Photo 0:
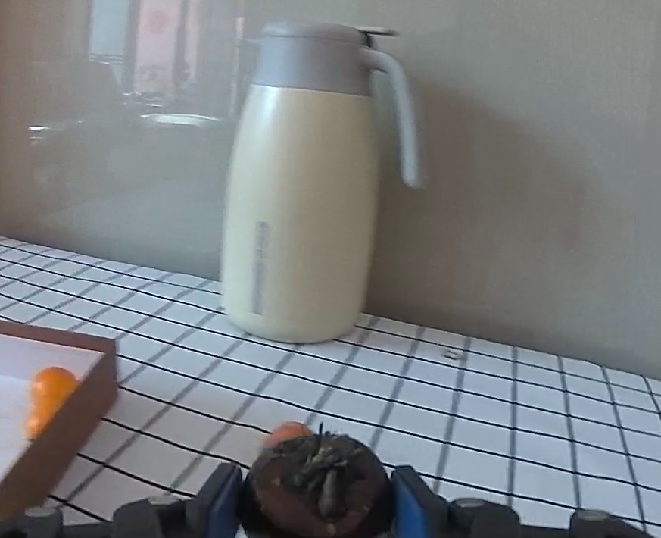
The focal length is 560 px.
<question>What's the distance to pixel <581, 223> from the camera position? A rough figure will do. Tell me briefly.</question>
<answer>Estimated at 511 millimetres.</answer>
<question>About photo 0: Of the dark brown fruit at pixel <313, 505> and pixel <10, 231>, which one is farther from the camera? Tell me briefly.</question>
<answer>Farther: pixel <10, 231></answer>
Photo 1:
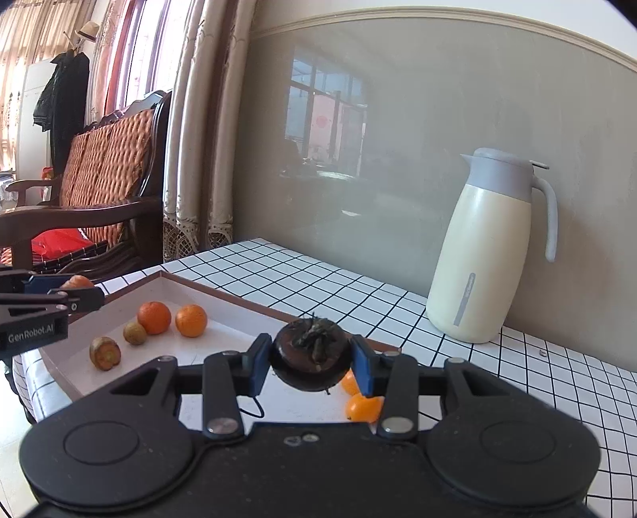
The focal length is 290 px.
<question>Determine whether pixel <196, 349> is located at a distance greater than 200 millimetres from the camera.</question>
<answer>Yep.</answer>
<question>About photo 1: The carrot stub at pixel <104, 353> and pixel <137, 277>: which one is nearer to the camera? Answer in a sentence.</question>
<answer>The carrot stub at pixel <104, 353> is the nearer one.</answer>
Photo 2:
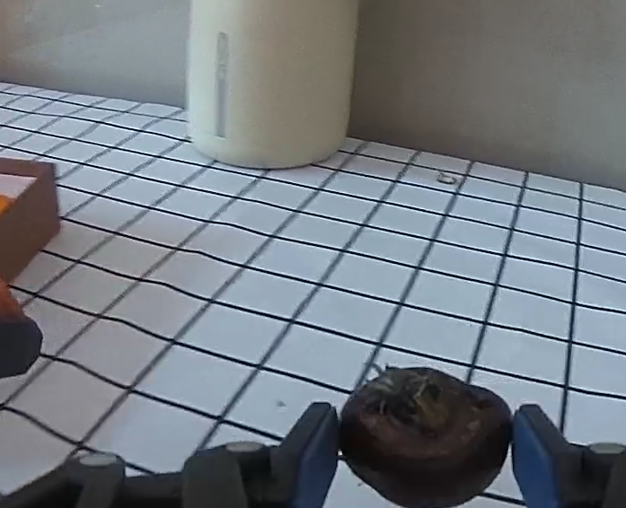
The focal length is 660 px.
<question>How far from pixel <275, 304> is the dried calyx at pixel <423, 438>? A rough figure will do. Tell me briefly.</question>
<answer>235 millimetres</answer>
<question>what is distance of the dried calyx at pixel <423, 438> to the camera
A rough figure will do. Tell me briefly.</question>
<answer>About 129 millimetres from the camera.</answer>
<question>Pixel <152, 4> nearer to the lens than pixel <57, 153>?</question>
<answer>Nope.</answer>
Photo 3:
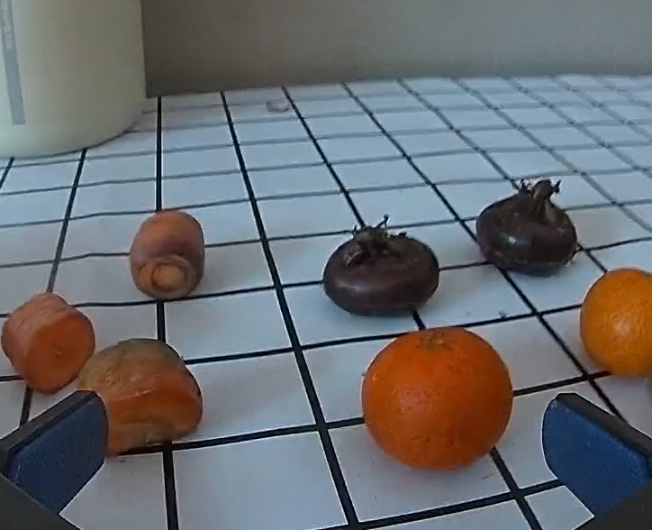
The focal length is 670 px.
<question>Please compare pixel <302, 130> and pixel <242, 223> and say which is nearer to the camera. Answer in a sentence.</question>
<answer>Pixel <242, 223> is closer to the camera.</answer>
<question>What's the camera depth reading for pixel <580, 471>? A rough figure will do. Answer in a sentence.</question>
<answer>It's 117 millimetres away.</answer>
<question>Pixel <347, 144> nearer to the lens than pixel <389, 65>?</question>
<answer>Yep.</answer>
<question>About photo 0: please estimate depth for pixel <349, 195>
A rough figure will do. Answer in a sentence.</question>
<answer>It's 462 millimetres away.</answer>
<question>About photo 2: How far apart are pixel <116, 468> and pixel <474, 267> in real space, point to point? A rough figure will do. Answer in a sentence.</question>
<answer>It comes to 336 millimetres.</answer>
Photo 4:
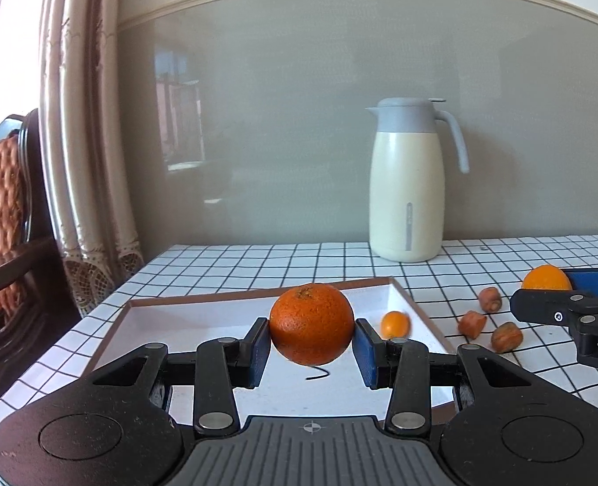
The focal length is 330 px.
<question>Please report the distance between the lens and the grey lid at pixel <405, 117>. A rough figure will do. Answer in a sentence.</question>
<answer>Its depth is about 469 millimetres.</answer>
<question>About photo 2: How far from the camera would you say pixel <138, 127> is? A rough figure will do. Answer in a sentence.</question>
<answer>Its depth is about 589 millimetres.</answer>
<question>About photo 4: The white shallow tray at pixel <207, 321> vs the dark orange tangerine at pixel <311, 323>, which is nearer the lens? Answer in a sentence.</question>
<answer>I'd say the dark orange tangerine.</answer>
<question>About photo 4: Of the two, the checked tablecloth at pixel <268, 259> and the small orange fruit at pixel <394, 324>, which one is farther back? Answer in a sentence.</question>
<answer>The farther one is the checked tablecloth.</answer>
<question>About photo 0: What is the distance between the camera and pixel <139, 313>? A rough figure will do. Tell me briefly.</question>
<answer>Approximately 516 millimetres.</answer>
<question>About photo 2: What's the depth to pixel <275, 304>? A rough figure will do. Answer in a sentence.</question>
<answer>It's 359 millimetres away.</answer>
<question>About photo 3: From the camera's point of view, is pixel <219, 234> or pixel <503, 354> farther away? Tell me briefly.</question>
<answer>Pixel <219, 234>.</answer>
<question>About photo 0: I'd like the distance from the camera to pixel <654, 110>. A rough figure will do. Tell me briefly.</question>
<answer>Roughly 464 millimetres.</answer>
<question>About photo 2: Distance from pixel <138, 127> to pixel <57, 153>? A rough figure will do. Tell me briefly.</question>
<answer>Best guess: 86 millimetres.</answer>
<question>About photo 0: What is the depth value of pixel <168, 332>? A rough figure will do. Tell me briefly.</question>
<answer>Roughly 486 millimetres from the viewpoint.</answer>
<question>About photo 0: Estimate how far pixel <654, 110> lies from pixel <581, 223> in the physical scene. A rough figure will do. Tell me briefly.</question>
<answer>Approximately 138 millimetres.</answer>
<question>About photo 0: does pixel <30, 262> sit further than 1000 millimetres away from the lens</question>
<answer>Nope.</answer>
